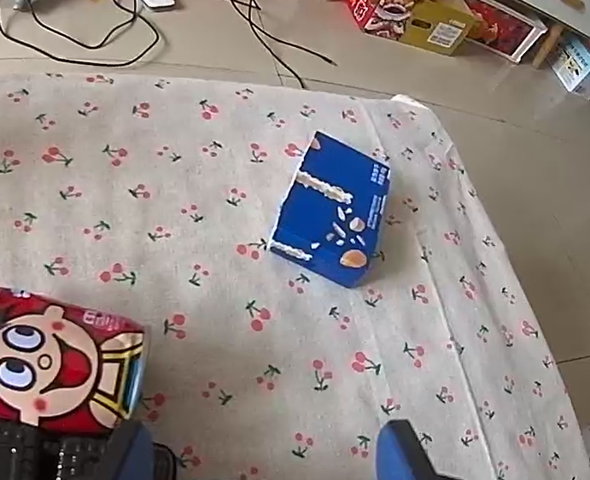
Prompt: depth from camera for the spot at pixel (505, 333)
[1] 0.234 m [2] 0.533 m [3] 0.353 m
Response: [3]

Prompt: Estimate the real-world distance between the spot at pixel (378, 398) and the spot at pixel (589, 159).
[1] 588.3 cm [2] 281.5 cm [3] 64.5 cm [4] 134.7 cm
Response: [4]

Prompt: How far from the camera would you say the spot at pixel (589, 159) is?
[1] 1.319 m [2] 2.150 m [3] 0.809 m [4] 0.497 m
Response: [1]

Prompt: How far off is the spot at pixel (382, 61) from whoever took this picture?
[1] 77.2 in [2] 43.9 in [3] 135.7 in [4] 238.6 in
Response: [2]

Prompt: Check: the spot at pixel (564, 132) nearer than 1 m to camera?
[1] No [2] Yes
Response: [1]

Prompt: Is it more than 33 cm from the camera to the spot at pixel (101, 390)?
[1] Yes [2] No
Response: [2]

